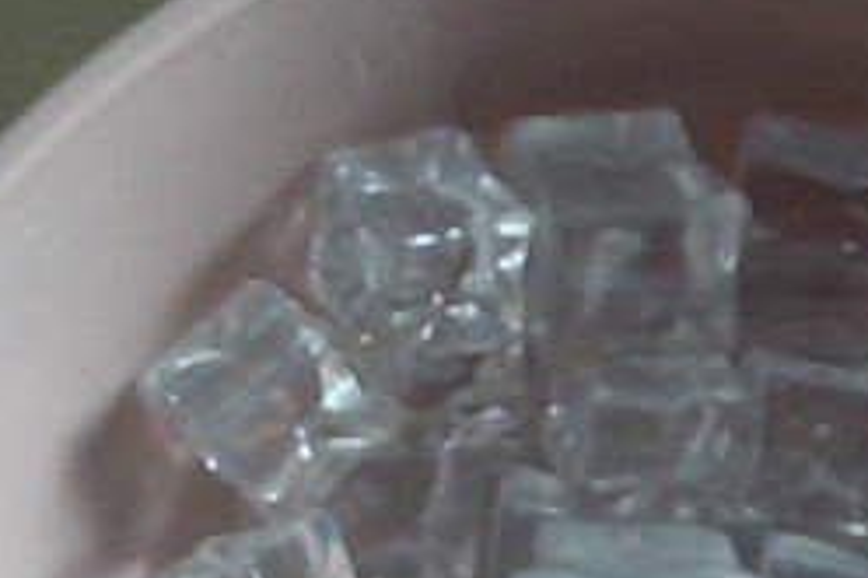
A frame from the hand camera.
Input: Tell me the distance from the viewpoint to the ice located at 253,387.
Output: Roughly 0.179 m
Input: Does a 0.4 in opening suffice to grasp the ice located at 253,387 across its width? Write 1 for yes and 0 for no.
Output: 0
